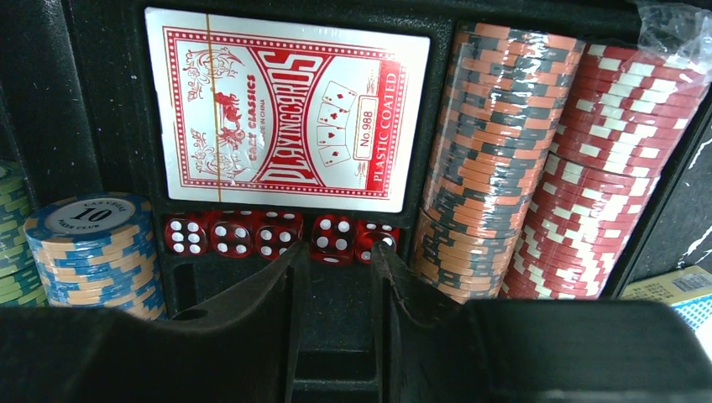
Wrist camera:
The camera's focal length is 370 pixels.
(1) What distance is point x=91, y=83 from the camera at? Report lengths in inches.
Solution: 5.2
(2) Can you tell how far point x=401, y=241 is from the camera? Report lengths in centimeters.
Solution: 15.3
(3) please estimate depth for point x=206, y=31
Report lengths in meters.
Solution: 0.113
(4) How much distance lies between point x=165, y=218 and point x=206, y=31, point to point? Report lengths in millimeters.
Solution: 71
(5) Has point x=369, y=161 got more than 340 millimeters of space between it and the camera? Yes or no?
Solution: no
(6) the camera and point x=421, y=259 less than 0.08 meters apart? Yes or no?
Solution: no
